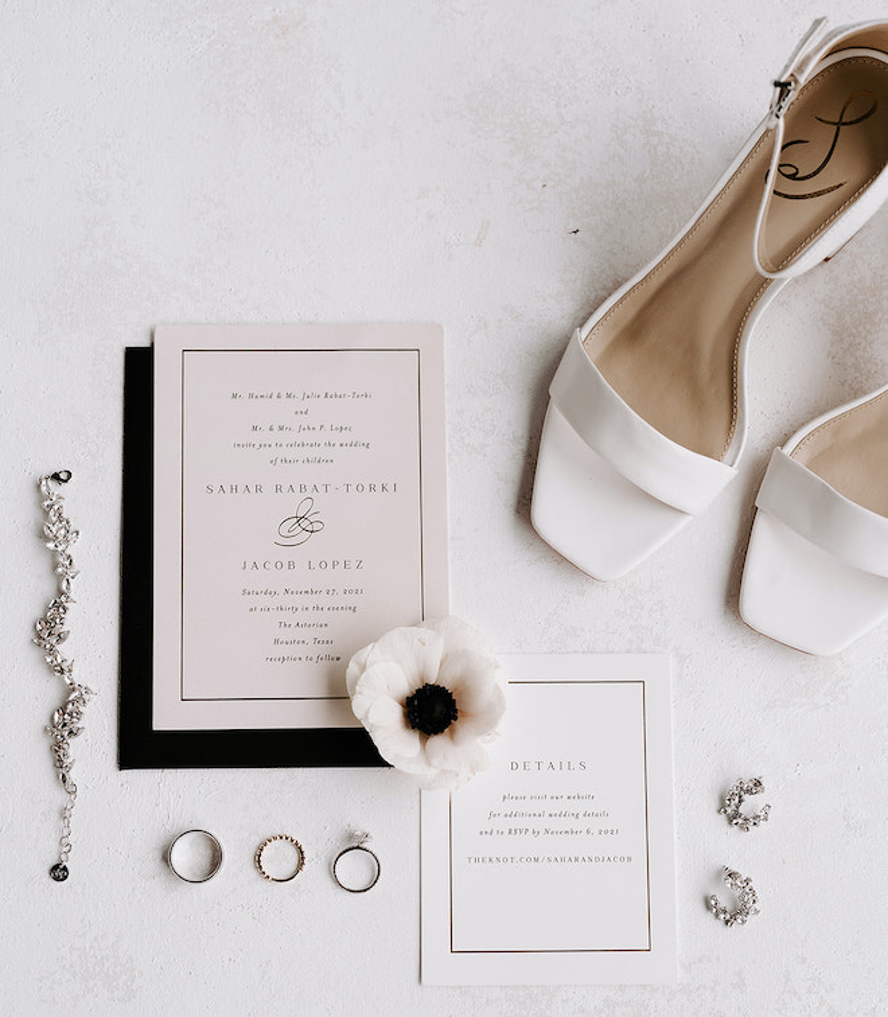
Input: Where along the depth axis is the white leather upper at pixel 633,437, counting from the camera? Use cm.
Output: 53.1
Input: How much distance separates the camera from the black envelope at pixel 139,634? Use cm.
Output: 54.8
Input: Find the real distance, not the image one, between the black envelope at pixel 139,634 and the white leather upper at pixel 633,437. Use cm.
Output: 23.0
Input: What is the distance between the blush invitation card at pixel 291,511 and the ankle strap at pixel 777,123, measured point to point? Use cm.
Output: 26.3
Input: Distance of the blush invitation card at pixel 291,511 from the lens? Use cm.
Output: 55.2
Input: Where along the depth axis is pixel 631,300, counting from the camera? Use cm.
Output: 55.3
